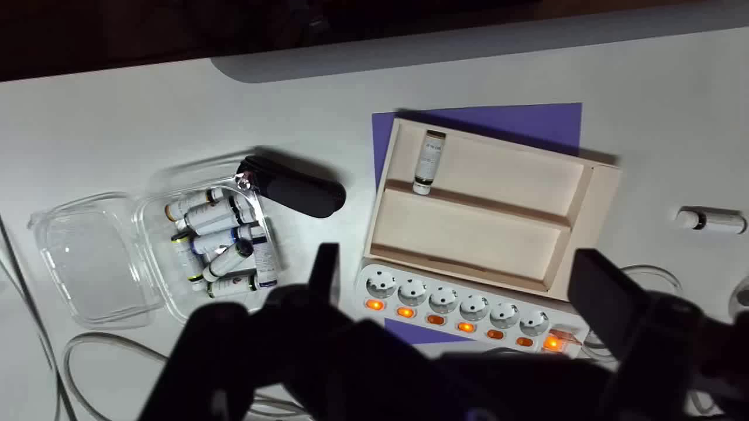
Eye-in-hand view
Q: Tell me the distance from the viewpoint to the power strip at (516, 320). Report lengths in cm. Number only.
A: 56.8
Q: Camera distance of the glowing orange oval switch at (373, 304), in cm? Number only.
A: 55.6
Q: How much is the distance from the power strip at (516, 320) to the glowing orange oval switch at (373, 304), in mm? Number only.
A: 191
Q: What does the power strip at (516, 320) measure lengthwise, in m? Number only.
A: 0.309
